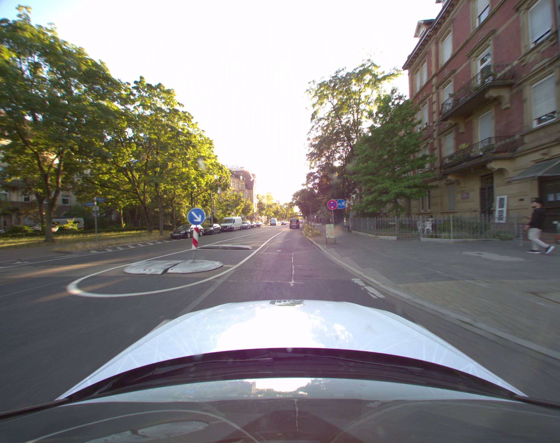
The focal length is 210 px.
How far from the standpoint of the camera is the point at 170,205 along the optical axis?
3585cm

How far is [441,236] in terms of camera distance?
1102 centimetres

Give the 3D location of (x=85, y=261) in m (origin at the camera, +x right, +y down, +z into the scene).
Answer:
(-9.20, 1.87, 9.70)

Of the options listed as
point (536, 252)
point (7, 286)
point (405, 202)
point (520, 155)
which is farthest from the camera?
point (405, 202)

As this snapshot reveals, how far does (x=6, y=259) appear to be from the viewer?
34.8 feet

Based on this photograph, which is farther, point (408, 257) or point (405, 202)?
point (405, 202)

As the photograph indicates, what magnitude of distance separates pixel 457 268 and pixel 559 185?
7817mm

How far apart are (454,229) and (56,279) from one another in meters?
18.5

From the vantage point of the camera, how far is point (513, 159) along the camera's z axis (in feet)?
34.5

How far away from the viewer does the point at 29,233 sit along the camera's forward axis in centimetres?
2495

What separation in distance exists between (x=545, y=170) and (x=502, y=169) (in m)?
1.42

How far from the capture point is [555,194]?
900 cm

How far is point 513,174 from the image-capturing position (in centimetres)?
1053

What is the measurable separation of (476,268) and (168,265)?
9166mm

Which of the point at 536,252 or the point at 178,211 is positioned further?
the point at 178,211

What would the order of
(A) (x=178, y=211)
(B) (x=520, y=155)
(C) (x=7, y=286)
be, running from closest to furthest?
(C) (x=7, y=286) → (B) (x=520, y=155) → (A) (x=178, y=211)

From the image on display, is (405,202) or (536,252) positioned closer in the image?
(536,252)

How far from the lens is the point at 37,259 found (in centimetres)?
1117

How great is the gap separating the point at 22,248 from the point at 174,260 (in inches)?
533

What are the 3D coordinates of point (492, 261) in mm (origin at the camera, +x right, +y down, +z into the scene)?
(6525, 1266, 6563)

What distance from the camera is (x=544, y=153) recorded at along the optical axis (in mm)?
9010

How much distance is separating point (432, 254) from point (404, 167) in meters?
9.19

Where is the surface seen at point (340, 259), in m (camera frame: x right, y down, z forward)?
(2.35, 1.63, 8.71)
